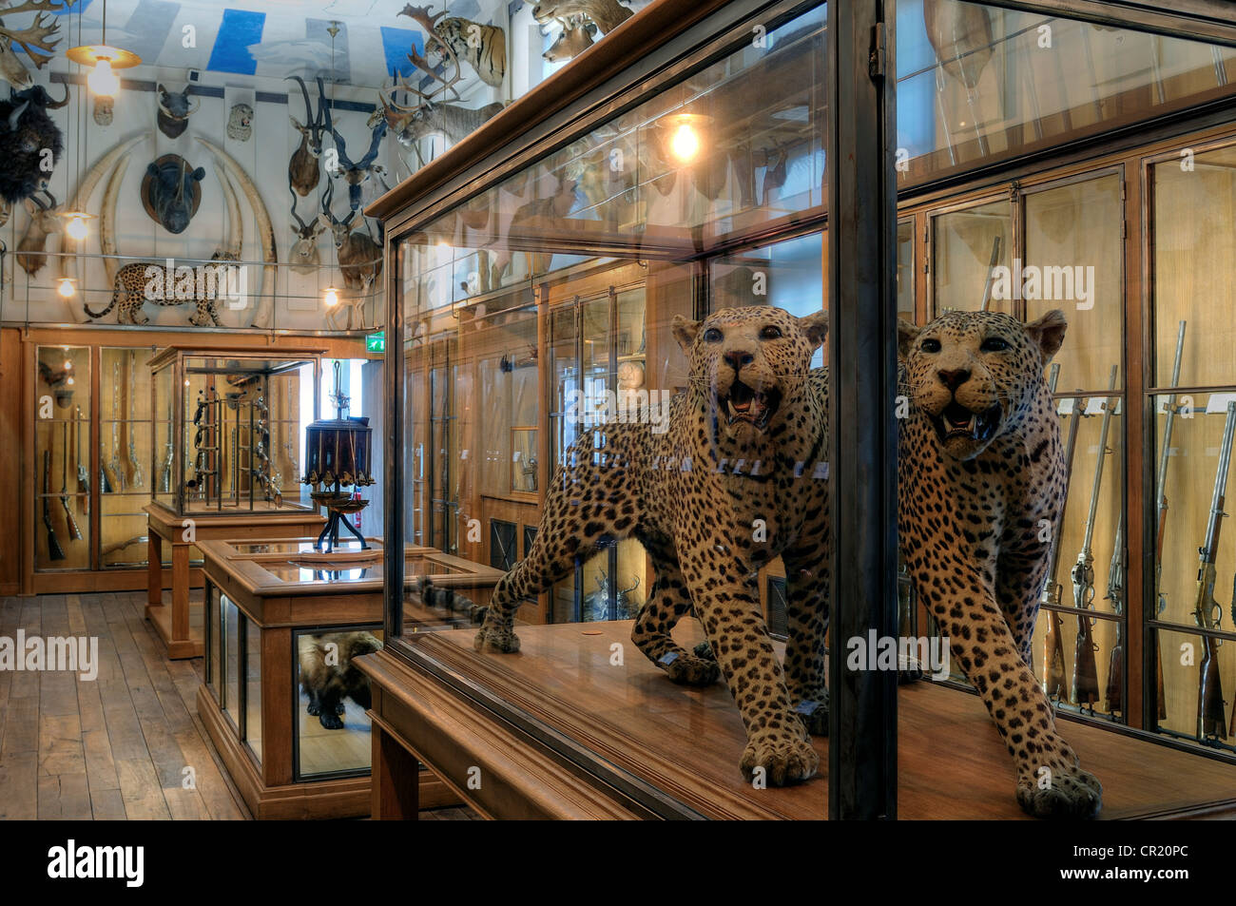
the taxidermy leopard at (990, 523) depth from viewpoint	2.66 meters.
